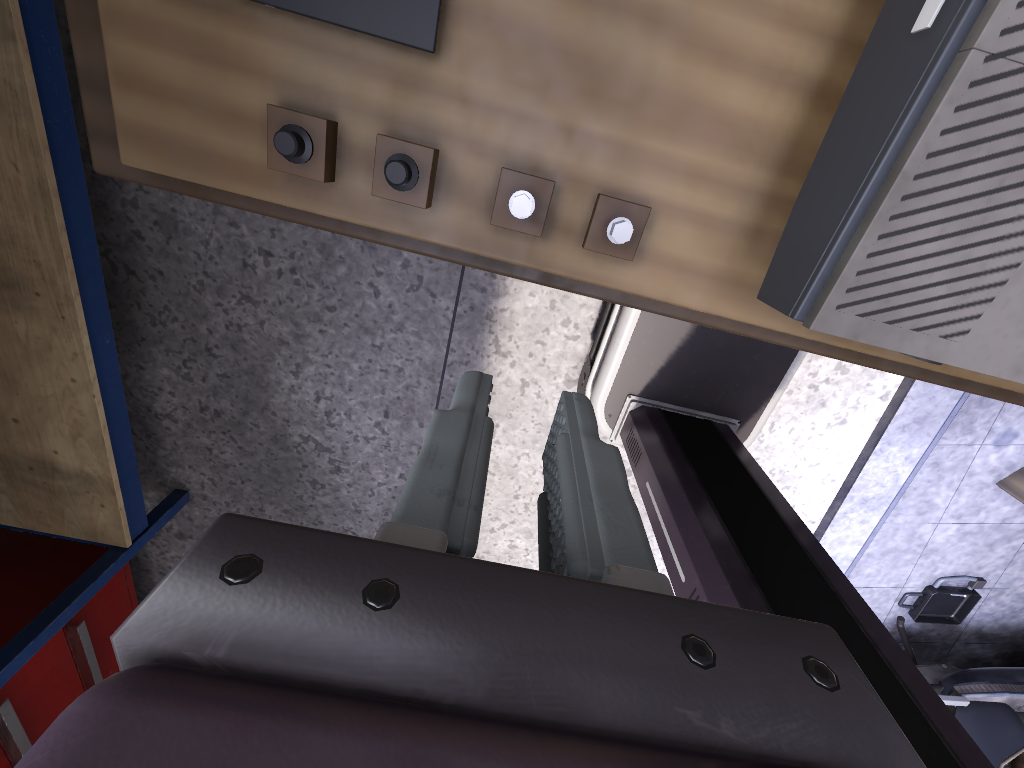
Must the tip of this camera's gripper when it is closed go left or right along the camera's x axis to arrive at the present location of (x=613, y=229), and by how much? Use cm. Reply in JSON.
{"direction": "right", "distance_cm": 5.1}

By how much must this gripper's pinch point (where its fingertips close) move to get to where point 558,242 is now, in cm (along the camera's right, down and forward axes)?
(2.5, -9.5, 10.4)

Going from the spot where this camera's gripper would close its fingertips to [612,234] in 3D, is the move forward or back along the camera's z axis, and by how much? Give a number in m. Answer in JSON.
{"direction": "forward", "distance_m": 0.078}

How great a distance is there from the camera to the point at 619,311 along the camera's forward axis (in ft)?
3.140

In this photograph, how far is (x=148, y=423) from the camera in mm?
1331

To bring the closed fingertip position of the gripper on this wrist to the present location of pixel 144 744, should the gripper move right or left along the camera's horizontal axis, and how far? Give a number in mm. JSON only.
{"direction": "left", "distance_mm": 35}

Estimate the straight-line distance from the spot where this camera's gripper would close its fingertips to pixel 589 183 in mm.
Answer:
157

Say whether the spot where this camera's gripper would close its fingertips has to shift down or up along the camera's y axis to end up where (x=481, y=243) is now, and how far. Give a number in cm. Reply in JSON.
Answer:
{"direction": "up", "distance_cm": 9.5}

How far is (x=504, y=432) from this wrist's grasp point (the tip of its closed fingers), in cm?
116.2

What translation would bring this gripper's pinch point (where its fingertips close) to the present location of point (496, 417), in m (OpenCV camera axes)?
(-0.048, 0.087, 1.131)

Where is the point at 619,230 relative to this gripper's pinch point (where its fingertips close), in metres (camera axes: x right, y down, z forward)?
(0.054, -0.092, 0.077)

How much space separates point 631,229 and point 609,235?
1.3 cm

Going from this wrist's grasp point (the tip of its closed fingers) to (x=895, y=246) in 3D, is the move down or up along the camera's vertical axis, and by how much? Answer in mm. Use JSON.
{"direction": "up", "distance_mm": 64}

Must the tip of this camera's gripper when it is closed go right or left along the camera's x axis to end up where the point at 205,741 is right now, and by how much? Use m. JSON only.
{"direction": "left", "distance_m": 0.030}

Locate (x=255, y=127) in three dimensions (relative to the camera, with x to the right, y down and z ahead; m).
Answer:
(-0.138, -0.138, 0.235)

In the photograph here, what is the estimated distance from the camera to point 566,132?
23.1 cm

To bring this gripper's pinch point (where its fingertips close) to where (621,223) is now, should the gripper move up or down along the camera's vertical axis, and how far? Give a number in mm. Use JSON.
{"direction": "up", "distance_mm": 96}

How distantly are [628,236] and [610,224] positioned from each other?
0.013m

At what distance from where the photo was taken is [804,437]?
4.208ft
